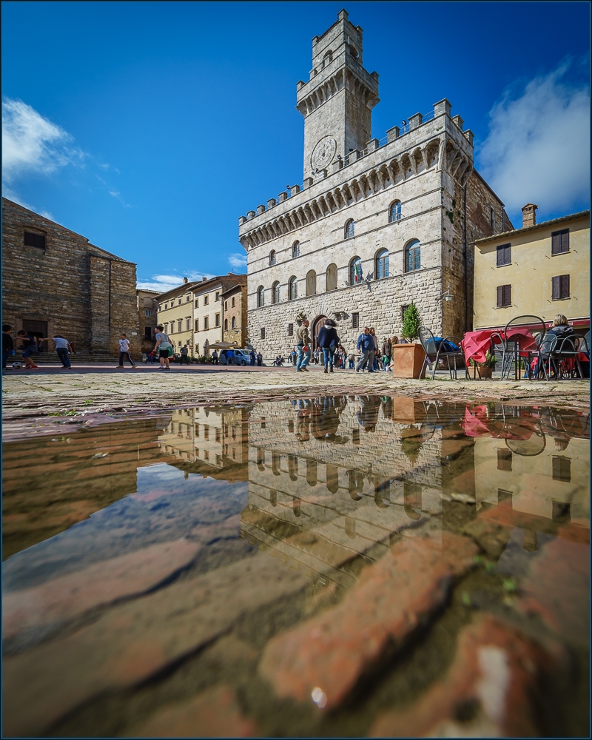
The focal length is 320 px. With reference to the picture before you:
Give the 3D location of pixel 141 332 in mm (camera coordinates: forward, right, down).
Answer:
(41844, -20050, -4856)

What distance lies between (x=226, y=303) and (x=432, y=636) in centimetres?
3286

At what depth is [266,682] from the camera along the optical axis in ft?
1.18

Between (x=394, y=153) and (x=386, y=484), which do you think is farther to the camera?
(x=394, y=153)

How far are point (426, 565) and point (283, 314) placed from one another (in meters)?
23.5

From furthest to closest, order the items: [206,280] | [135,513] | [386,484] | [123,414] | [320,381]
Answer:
[206,280] → [320,381] → [123,414] → [386,484] → [135,513]

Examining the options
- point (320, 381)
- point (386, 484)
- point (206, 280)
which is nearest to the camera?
point (386, 484)

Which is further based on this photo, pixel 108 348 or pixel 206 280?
pixel 206 280

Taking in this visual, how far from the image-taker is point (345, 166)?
19.3 metres

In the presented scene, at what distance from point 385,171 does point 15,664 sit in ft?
69.2

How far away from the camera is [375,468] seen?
3.65 feet

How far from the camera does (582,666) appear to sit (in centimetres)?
38

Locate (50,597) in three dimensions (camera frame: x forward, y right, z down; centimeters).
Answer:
(50, -38, 35)

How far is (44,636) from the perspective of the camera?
0.42m

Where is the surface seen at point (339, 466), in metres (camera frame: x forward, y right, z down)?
(1.14, 0.15, 0.34)

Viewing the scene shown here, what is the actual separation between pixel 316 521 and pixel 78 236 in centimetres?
2392

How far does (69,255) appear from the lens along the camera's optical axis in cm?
1898

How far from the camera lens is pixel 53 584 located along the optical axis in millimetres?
527

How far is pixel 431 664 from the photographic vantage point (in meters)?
0.38

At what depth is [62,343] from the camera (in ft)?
36.8

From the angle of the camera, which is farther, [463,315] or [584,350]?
[463,315]

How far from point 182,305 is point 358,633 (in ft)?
141

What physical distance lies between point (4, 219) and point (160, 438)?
2332cm
